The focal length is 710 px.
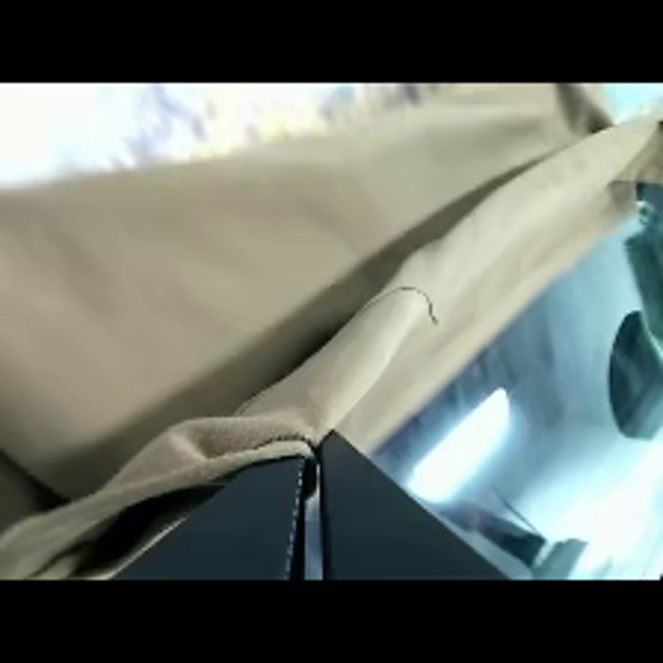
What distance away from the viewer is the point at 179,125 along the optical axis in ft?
1.072

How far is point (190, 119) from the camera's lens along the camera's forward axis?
332 millimetres

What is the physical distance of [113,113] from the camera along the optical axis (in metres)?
0.302
